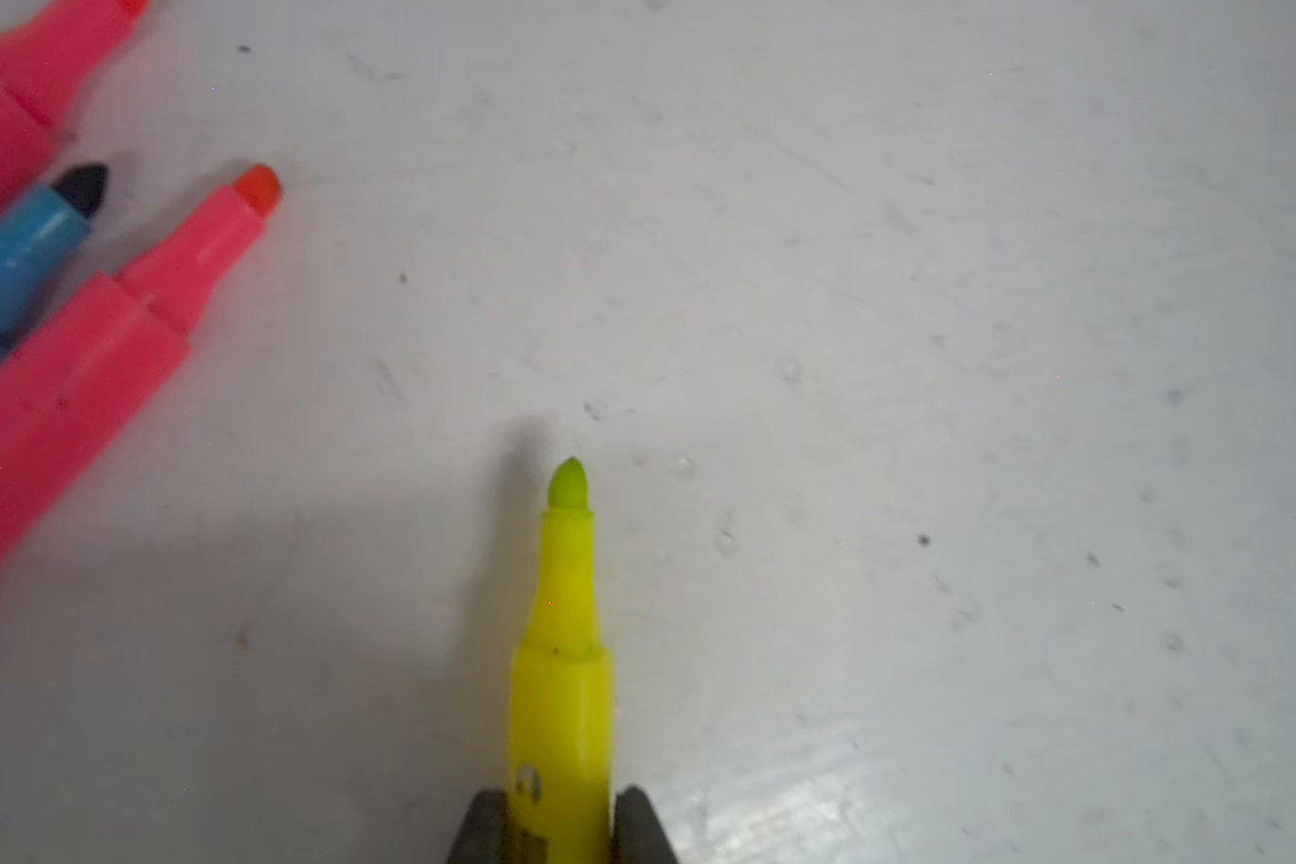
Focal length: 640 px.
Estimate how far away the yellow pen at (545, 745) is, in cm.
8.8
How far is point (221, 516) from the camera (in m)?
0.095
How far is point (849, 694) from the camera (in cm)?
11.4
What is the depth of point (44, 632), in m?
0.089
